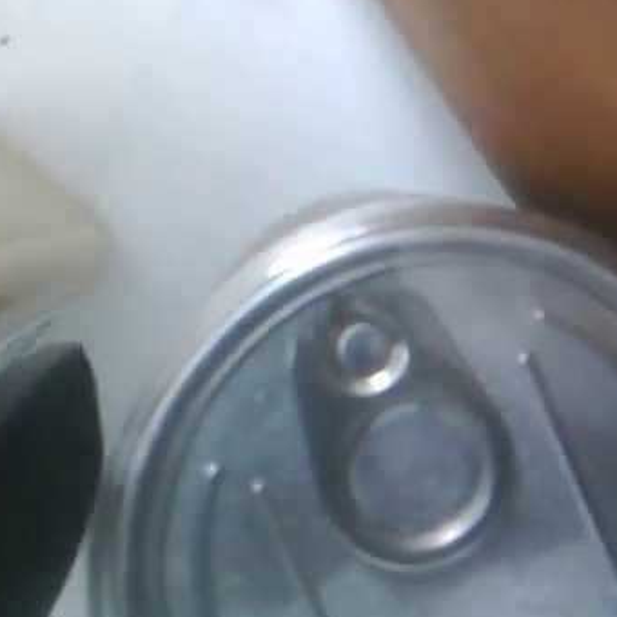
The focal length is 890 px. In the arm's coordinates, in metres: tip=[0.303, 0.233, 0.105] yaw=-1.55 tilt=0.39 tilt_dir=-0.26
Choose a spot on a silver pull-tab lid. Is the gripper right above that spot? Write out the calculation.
Silver pull-tab lid: pixel (443, 452)
Where the gripper would land: (435, 449)
Offset right in the picture ≈ -0.003 m
Offset up in the picture ≈ 0.007 m
Picture right, in the arm's axes = (cos(yaw), sin(yaw)) = (cos(-1.55), sin(-1.55)) = (0.021, -1.000)
Picture up, in the arm's axes = (-sin(yaw), cos(yaw)) = (1.000, 0.021)
Move = offset right × picture right + offset up × picture up = -0.003 × (0.021, -1.000) + 0.007 × (1.000, 0.021) = (0.007, 0.003) m
Goal = tip + move = (0.303, 0.233) + (0.007, 0.003) = (0.310, 0.236) m
Distance to move = √(0.007² + 0.003²) = 0.008 m
Lined up (within 0.02 m)? 0.008 < 0.02, so yes
